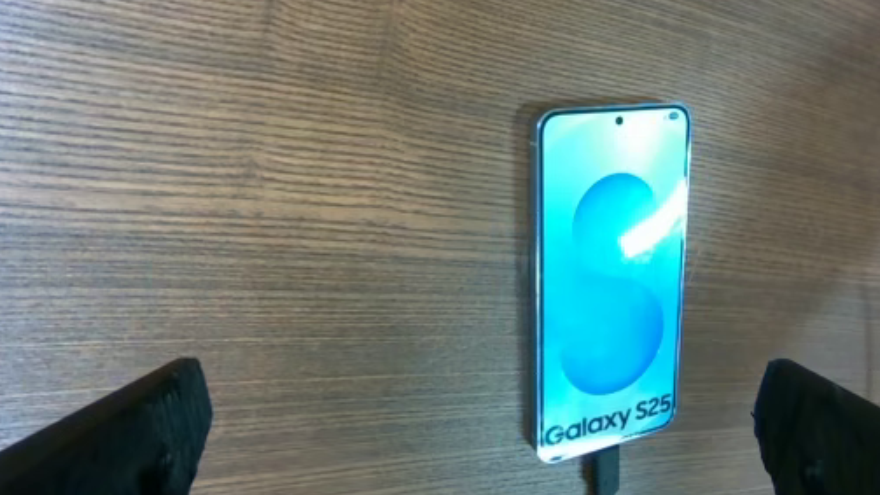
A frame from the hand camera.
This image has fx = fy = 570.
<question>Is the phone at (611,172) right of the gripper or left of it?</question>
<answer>Confirmed: right.</answer>
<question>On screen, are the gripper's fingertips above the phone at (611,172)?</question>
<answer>No.</answer>
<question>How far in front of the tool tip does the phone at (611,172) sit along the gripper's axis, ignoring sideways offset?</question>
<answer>129 mm or so.</answer>
